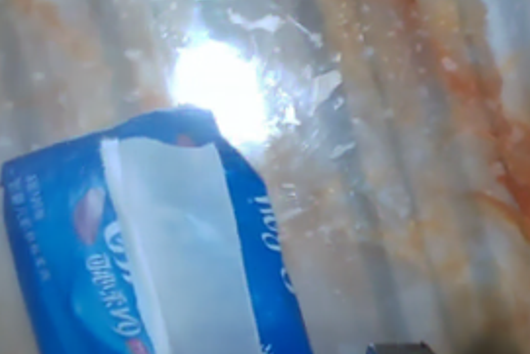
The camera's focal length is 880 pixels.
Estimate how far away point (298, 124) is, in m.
0.402
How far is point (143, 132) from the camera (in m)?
0.346
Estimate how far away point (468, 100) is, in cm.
40.5
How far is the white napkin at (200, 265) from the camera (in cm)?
33.9
